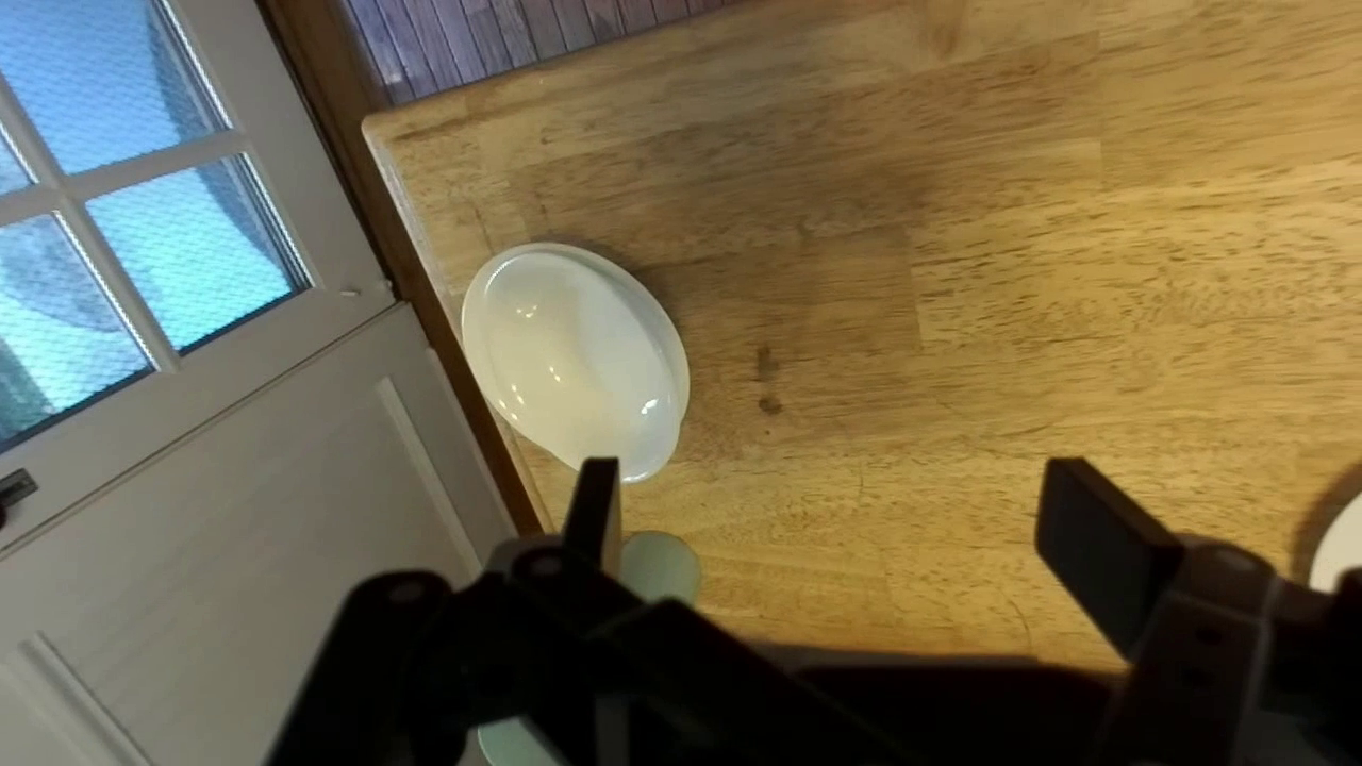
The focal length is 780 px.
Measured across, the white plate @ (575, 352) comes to 5.3 inches.
